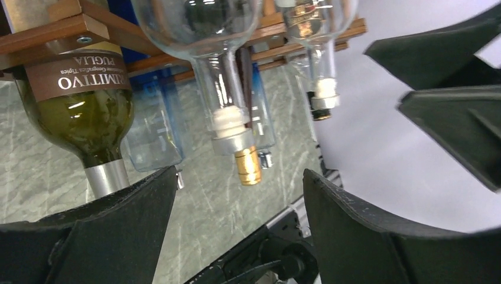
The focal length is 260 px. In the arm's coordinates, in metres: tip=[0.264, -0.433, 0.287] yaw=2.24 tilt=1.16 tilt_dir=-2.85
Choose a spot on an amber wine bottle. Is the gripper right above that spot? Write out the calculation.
Amber wine bottle: pixel (74, 86)
Going straight down, the gripper lands at: (120, 173)
Error right in the picture ~ -0.077 m
Error up in the picture ~ 0.057 m
Picture right, in the arm's axes = (cos(yaw), sin(yaw)) = (cos(2.24), sin(2.24)) = (-0.620, 0.784)
Picture up, in the arm's axes = (-sin(yaw), cos(yaw)) = (-0.784, -0.620)
Move = error right * picture right + error up * picture up = -0.077 * (-0.620, 0.784) + 0.057 * (-0.784, -0.620) = (0.003, -0.096) m
New position = tip + move = (0.264, -0.433) + (0.003, -0.096) = (0.267, -0.529) m
Length of the move = sqrt(0.003**2 + (-0.096)**2) = 0.096 m
Lined up (within 0.02 m)? 0.096 >= 0.02, so no
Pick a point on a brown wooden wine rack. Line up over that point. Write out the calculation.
Brown wooden wine rack: pixel (80, 19)
Going straight down, the gripper lands at: (120, 173)
Error right in the picture ~ -0.082 m
Error up in the picture ~ 0.077 m
Picture right, in the arm's axes = (cos(yaw), sin(yaw)) = (cos(2.24), sin(2.24)) = (-0.620, 0.784)
Picture up, in the arm's axes = (-sin(yaw), cos(yaw)) = (-0.784, -0.620)
Move = error right * picture right + error up * picture up = -0.082 * (-0.620, 0.784) + 0.077 * (-0.784, -0.620) = (-0.010, -0.112) m
New position = tip + move = (0.264, -0.433) + (-0.010, -0.112) = (0.254, -0.545) m
Length of the move = sqrt((-0.010)**2 + (-0.112)**2) = 0.112 m
Lined up to begin with (within 0.02 m)? 0.112 >= 0.02, so no
